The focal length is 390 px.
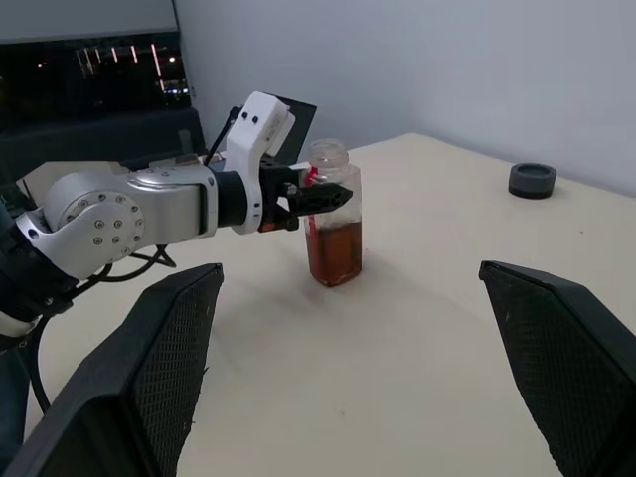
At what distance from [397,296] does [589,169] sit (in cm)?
41.9

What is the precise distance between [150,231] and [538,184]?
52.8 centimetres

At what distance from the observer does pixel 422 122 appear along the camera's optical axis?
2.762ft

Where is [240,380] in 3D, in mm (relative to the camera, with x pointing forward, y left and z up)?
(326, 59, -118)

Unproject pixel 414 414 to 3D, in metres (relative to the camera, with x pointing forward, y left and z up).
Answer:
(0.289, -0.076, -0.131)

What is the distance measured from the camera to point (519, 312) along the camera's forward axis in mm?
85

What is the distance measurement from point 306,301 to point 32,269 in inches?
9.45

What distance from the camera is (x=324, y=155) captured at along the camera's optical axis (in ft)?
1.18

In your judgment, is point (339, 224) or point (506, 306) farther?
point (339, 224)

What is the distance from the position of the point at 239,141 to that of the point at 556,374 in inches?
10.97

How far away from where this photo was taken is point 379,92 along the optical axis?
91.5 cm

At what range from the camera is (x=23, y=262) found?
9.58 inches

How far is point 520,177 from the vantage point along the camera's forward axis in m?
0.57

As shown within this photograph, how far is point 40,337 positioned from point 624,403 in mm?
343

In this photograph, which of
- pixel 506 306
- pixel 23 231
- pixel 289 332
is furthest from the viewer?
pixel 289 332

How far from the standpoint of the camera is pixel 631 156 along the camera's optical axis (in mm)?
541

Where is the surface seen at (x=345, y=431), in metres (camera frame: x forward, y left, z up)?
(0.281, -0.024, -0.139)

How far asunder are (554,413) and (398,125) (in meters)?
0.89

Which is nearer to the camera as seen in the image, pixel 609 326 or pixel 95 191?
pixel 609 326

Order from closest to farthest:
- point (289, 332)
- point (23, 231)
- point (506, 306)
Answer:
point (506, 306), point (23, 231), point (289, 332)

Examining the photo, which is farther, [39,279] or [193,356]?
[39,279]

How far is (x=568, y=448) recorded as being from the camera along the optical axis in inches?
2.70

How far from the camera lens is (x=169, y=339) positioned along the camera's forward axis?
0.225 feet
